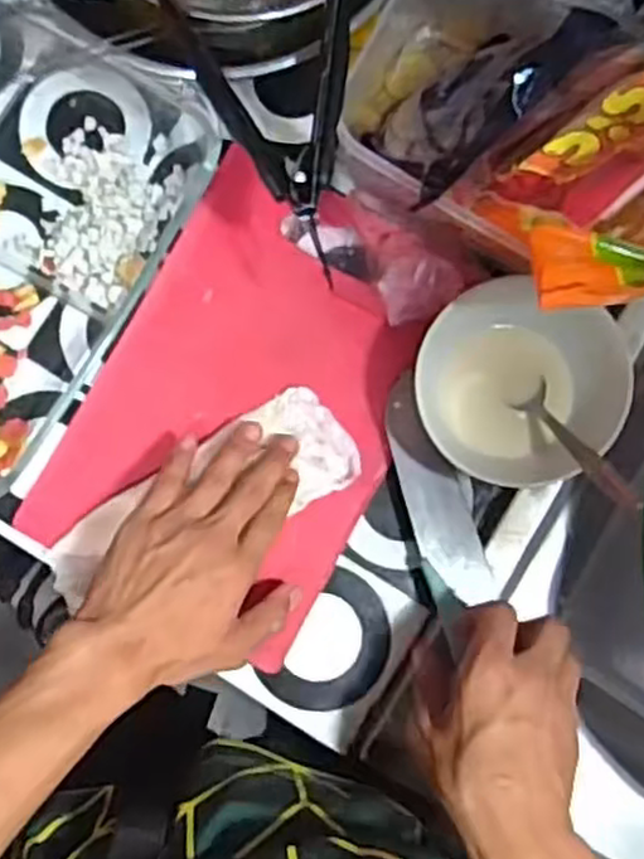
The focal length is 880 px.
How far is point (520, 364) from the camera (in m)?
0.482
